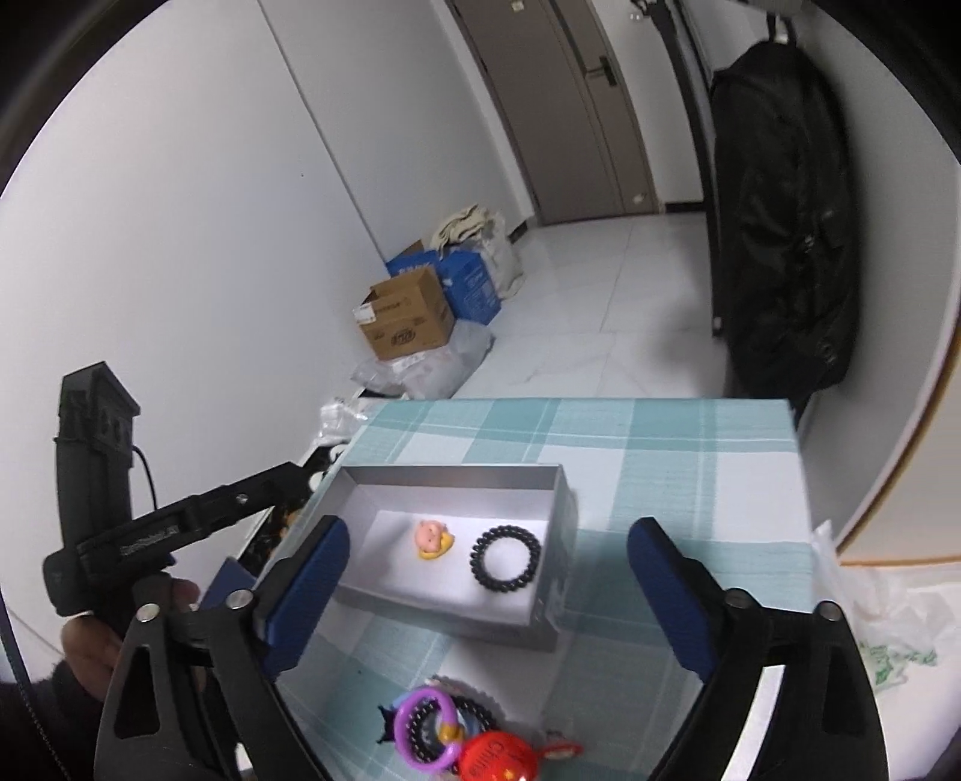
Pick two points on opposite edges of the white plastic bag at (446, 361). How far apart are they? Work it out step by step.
Physical size ≈ 42.1 cm
Endpoints: (377, 392), (492, 342)
Apparent size = √((492 - 377)² + (392 - 342)²) = 125 px
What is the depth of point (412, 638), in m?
0.215
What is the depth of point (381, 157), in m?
1.186
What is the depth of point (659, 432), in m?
0.274
